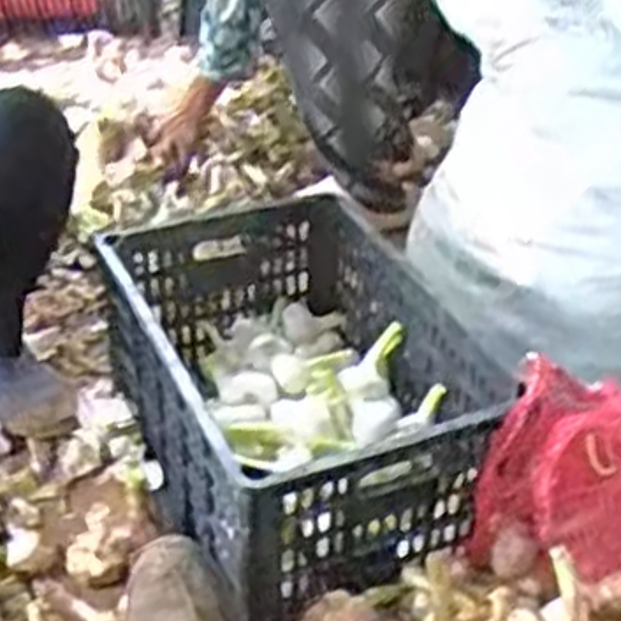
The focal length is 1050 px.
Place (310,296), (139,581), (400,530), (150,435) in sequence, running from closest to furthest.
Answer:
1. (139,581)
2. (400,530)
3. (150,435)
4. (310,296)

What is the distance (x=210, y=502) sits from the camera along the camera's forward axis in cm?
97.8

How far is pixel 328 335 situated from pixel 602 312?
32.4 cm

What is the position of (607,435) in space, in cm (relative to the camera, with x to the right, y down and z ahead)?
(25.6, 10.8, 89.5)

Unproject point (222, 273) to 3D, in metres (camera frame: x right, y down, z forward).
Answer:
(-0.105, -0.043, 1.264)

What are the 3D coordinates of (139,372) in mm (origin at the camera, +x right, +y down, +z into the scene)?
(-182, 66, 1124)

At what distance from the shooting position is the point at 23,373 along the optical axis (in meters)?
1.293

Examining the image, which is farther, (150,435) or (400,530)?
(150,435)

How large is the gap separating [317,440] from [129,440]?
0.807 ft

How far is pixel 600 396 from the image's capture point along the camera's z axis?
93.8 cm

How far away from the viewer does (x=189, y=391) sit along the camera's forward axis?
920 mm

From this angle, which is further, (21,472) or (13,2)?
(13,2)

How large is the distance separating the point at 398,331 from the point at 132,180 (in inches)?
27.33

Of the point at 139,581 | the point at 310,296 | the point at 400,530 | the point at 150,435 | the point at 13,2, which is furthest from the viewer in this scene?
the point at 13,2

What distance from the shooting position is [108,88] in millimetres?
2002

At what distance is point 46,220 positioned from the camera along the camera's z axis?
119.7 centimetres

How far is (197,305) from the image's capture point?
4.142 ft

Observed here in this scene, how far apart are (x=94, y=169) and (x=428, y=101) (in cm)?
64.5

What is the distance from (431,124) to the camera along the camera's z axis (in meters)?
1.920

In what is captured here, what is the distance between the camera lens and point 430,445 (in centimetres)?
90.6

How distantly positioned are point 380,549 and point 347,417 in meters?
0.163

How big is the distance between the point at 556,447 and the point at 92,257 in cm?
85.6

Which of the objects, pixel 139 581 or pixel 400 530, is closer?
pixel 139 581
